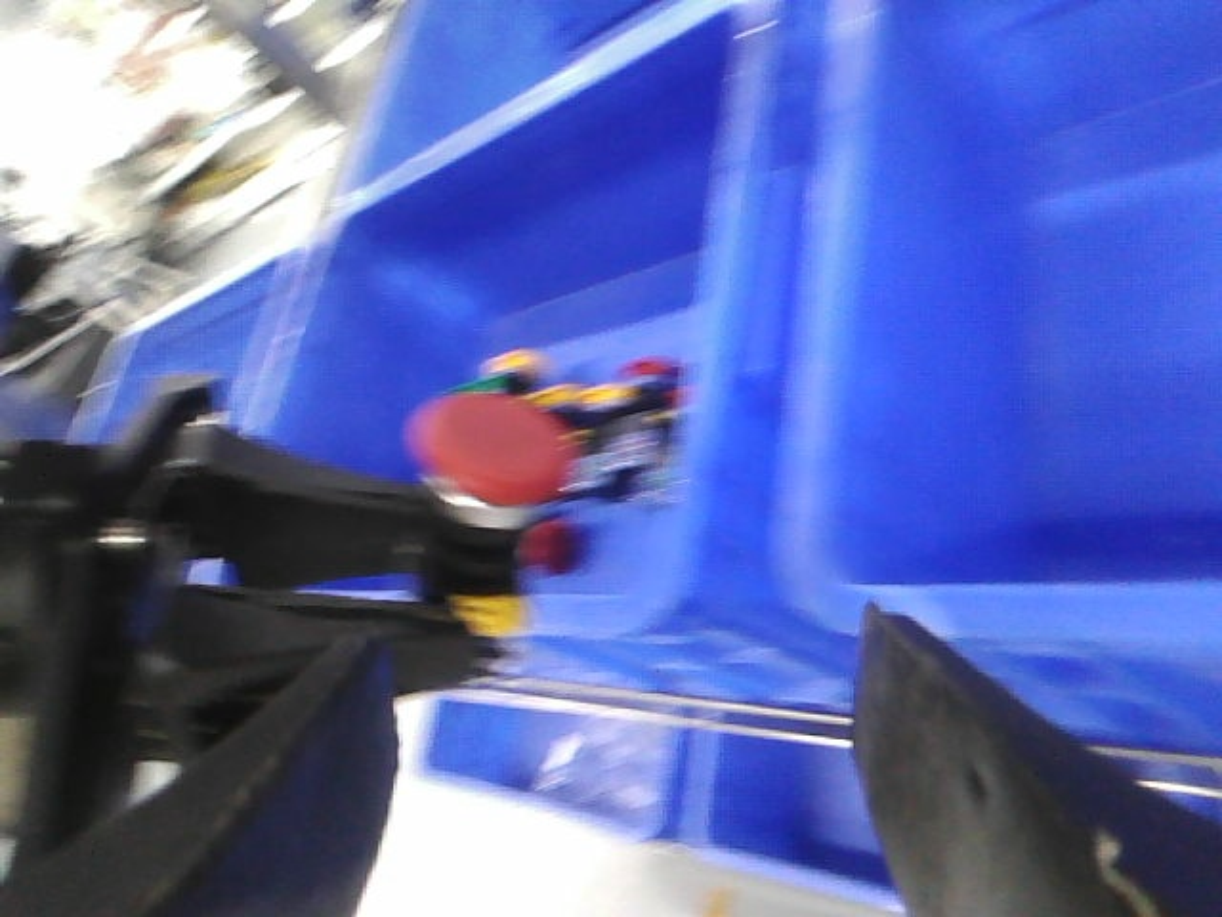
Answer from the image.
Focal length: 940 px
(1) Find the true width of the red button located at (503,449). Give it in metres.
Solution: ~0.037 m
(2) Along the viewing direction, how far away is the red button located at (503,449), in metres?
Solution: ~0.217 m
